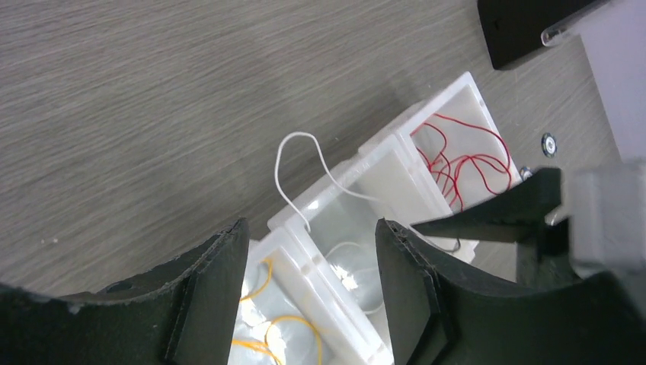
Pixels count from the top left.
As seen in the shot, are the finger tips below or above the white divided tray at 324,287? above
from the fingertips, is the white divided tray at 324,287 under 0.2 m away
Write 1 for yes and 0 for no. 1
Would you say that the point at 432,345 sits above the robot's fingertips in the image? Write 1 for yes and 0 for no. 0
